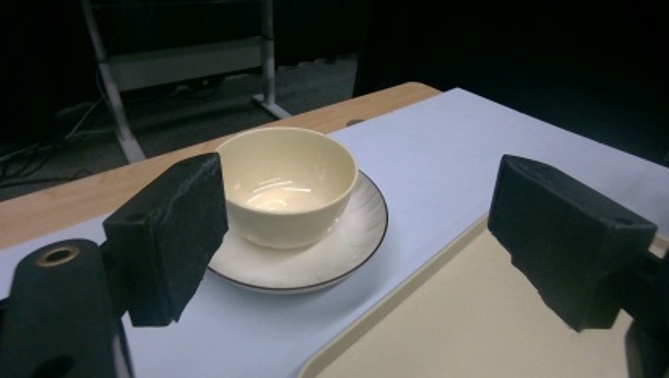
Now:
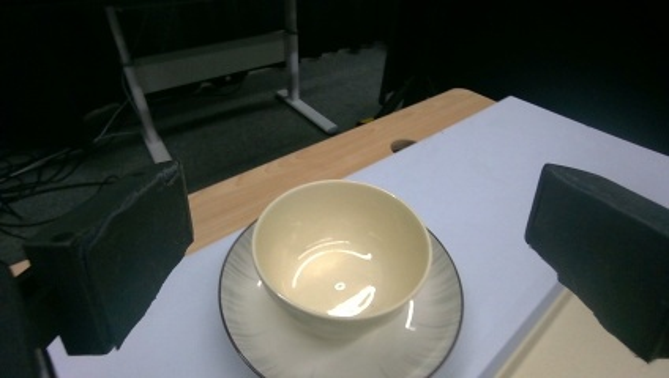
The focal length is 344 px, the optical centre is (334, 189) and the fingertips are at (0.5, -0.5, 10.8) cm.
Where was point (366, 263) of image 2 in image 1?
[307, 194]
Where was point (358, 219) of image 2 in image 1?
[302, 160]
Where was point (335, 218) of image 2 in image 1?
[281, 159]
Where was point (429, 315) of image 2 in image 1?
[360, 239]
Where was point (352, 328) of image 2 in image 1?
[293, 233]
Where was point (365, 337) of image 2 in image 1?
[305, 253]
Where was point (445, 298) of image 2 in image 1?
[374, 225]
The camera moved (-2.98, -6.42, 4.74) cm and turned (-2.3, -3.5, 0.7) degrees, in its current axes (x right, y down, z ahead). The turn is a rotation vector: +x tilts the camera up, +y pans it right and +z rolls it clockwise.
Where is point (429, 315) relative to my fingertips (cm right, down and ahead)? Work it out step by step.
Match in image 1: (360, 239)
Lens distortion: small
Corrected for the turn = (360, 239) rotated by (2.3, 3.5, -0.7) degrees = (382, 225)
Parallax in y = 225 - 315 = -90 px
Pixels from centre = 225 - 189 = 36 px
Depth = (focal length * move down - pixels from centre * move ahead) / parallax = (344 * (-6.42) - 36 * 4.74) / (-90) = (-2208.48 - 170.64) / (-90) = -2379.12 / (-90) = 26.4 cm
Right of the camera ~ 7.4 cm
Down from the camera ~ 9.8 cm
Offset = (right, down, depth) - fingertips = (7.4, 9.8, 26.4) - (0.5, -0.5, 10.8) = (6.9, 10.3, 15.6) cm
Is that point where the fingertips would close? no
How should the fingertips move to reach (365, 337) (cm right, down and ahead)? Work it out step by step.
Match in image 1: (305, 253)
Lens distortion: small
Corrected for the turn = (305, 253) rotated by (2.3, 3.5, -0.7) degrees = (327, 239)
Parallax in y = 239 - 337 = -98 px
Pixels from centre = 239 - 189 = 50 px
Depth = (focal length * move down - pixels from centre * move ahead) / parallax = (344 * (-6.42) - 50 * 4.74) / (-98) = (-2208.48 - 237) / (-98) = -2445.48 / (-98) = 25.0 cm
Right of the camera ~ 2.2 cm
Down from the camera ~ 10.9 cm
Offset = (right, down, depth) - fingertips = (2.2, 10.9, 25.0) - (0.5, -0.5, 10.8) = (1.7, 11.4, 14.2) cm
Is that point where the fingertips would close? no
